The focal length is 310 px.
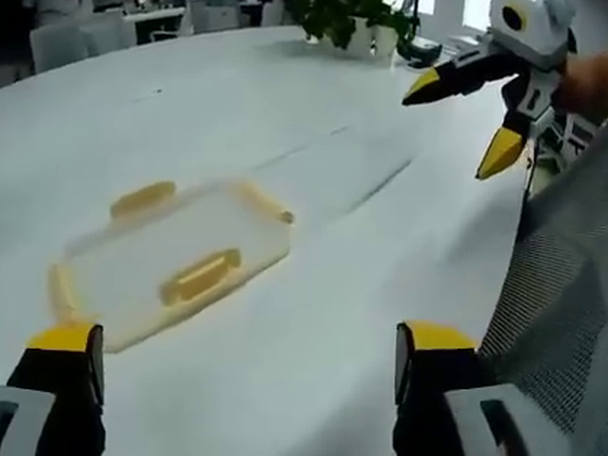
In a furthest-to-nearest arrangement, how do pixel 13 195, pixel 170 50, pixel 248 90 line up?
1. pixel 170 50
2. pixel 248 90
3. pixel 13 195

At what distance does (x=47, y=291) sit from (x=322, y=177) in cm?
28.4

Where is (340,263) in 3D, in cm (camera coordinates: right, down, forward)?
(2.9, 2.8, 24.1)

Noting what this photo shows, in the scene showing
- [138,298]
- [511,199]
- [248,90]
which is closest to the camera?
[138,298]

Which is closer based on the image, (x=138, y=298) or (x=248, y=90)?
(x=138, y=298)

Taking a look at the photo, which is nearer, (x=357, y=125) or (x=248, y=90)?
(x=357, y=125)

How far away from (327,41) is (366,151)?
2.560 feet

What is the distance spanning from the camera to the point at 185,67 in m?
0.616

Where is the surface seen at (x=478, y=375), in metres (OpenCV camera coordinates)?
(0.053, 0.046, 0.074)

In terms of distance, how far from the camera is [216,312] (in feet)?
0.647

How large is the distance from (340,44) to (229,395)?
34.36 inches

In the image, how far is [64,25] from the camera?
0.787 m

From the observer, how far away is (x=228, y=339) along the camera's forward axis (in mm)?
185

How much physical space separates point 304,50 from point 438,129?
0.561 m

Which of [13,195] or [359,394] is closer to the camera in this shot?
[359,394]

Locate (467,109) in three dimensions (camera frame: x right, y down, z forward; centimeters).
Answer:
(36.4, -23.7, 56.3)

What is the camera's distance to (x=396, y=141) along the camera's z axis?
0.405 meters

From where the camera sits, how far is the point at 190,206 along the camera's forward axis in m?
0.269

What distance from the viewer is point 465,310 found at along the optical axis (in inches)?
8.45

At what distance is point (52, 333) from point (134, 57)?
954 mm

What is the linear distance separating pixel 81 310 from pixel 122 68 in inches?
28.62

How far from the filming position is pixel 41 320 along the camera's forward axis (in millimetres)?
158

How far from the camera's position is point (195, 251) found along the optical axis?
0.232 metres
